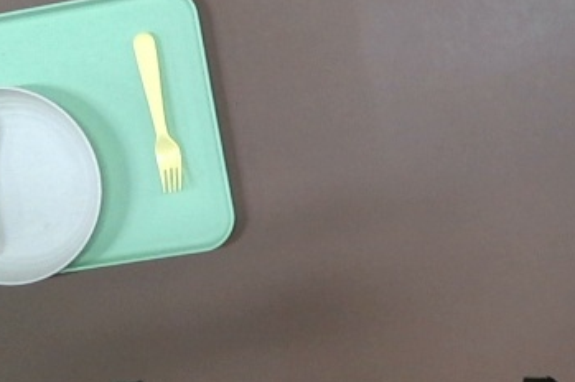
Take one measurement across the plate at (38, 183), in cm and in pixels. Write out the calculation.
Actual size: about 19.9 cm
Edges: (5, 88), (5, 284)
Apparent size = 284 - 88 = 196 px
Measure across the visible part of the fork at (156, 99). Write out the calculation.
Actual size: about 15.9 cm
Edges: (143, 33), (176, 191)
Apparent size = sqrt((176 - 143)^2 + (191 - 33)^2) = 161 px
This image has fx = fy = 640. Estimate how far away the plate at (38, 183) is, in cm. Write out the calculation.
Depth = focal length * actual size / apparent size = 640 * 19.9 / 196 = 65.0 cm
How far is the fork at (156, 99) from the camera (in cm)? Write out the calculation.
Depth = focal length * actual size / apparent size = 640 * 15.9 / 161 = 63.2 cm
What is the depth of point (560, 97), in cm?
61.1
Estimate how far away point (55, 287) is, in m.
0.662
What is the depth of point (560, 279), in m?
0.629
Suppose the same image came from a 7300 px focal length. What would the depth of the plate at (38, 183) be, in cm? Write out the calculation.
Depth = focal length * actual size / apparent size = 7300 * 19.9 / 196 = 741.2 cm
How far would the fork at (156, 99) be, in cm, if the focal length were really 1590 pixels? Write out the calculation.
Depth = focal length * actual size / apparent size = 1590 * 15.9 / 161 = 157.0 cm
